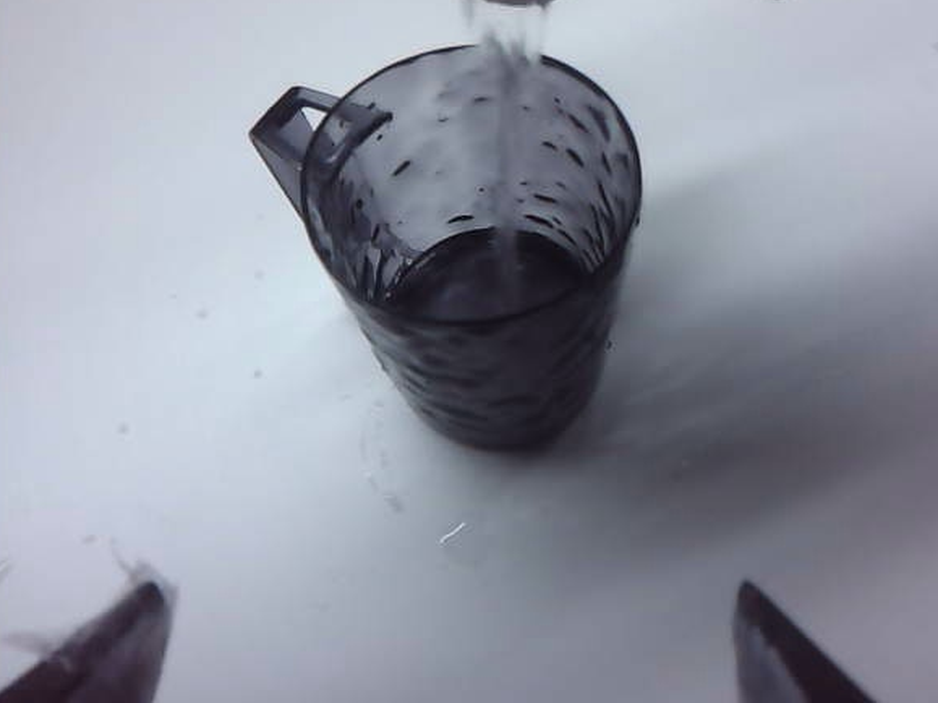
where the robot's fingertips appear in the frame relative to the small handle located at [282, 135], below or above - below
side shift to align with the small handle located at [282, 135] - left: 2.0 inches
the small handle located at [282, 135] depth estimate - 7.4 inches
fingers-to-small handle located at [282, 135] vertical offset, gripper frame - up: 1.1 inches
